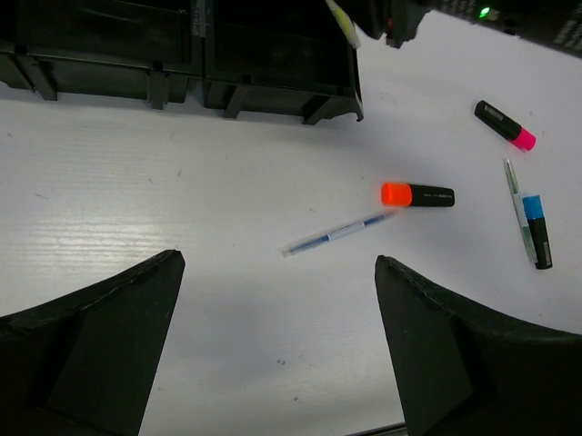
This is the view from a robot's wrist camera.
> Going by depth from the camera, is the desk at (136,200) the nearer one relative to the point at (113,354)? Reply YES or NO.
NO
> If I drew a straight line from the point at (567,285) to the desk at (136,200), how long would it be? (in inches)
That's roughly 23.6 in.
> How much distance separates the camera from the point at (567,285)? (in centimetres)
Around 52.5 cm.
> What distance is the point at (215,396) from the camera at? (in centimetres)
Around 33.2 cm.
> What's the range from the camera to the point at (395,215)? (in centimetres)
Around 43.0 cm.
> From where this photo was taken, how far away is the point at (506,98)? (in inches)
It's roughly 20.8 in from the lens.
